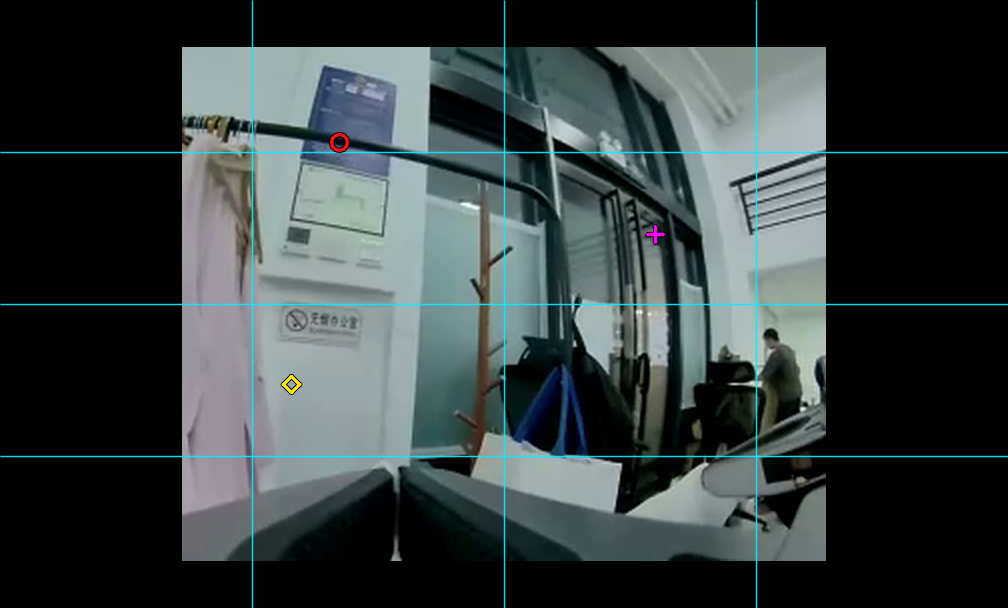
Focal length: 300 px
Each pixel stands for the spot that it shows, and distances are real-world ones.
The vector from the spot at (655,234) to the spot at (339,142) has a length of 2934 mm.
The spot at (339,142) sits 493 mm from the camera.
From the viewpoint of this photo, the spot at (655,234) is 2862 mm away.
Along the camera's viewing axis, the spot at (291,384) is 689 mm out.
